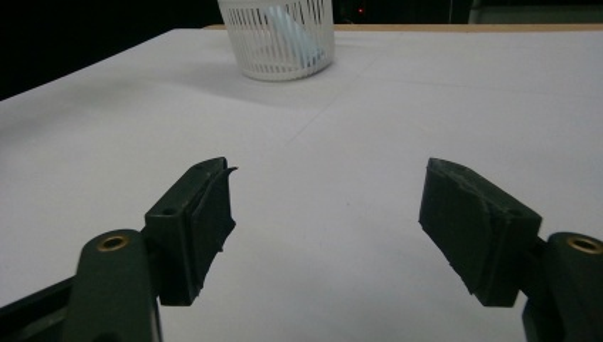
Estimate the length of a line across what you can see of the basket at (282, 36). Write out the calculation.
True size ≈ 11.7 cm
Edges: (231, 40), (333, 40)
Size in the image = 333 − 231 = 102 px
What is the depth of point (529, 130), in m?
0.21
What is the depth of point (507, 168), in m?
0.19
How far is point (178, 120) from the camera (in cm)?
32.3
